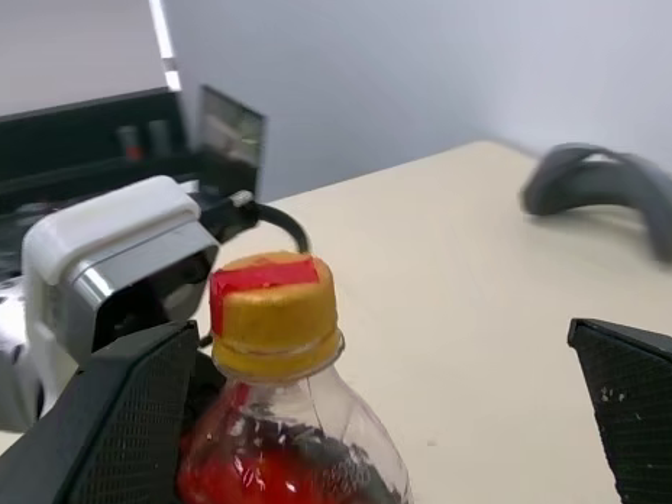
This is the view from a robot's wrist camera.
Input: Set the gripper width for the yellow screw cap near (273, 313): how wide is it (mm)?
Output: I'd say 27 millimetres.
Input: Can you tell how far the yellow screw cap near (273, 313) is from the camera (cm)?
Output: Looks like 11.5 centimetres.
